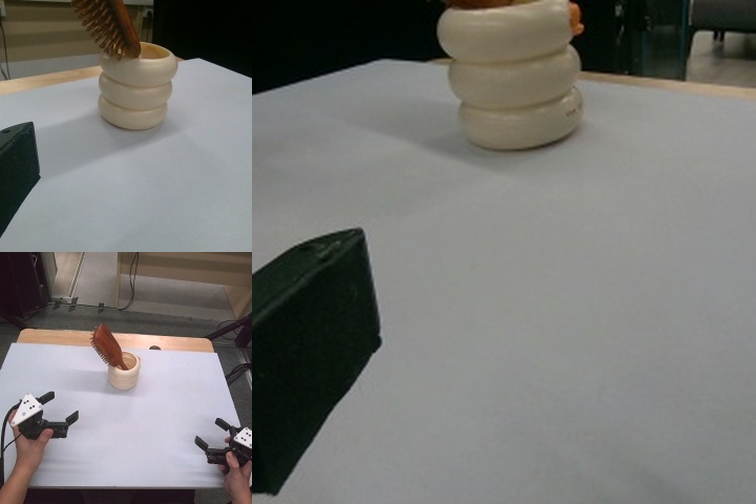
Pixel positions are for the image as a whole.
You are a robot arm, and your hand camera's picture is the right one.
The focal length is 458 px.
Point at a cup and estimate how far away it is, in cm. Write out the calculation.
Location: (513, 74)
Edge pixels: (448, 75), (578, 75)
Size in pixels = 578 - 448 = 130 px
Real size ~ 9.7 cm
Distance from the camera = focal length * real size / size in pixels = 458 * 9.7 / 130 = 34.2 cm
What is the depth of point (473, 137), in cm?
35.9
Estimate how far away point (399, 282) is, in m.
0.230
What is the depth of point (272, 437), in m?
0.060
